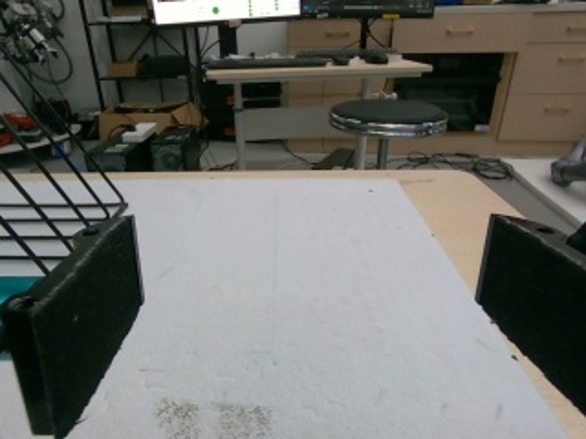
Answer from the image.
pixel column 477, row 94 to pixel column 515, row 205 depth separation (cm) = 54
true distance pixel column 477, row 94 to pixel column 493, row 394 (cm) = 259
front-most of pixel column 493, row 394, pixel column 478, row 59 = pixel column 493, row 394
direct distance pixel column 478, row 59–pixel column 515, row 205 (cm) = 97
pixel column 541, row 299 compared to pixel column 262, row 191, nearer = pixel column 541, row 299
depth to pixel column 288, row 421 (cm) = 17
pixel column 262, row 191–pixel column 288, row 421 distance (cm) = 26
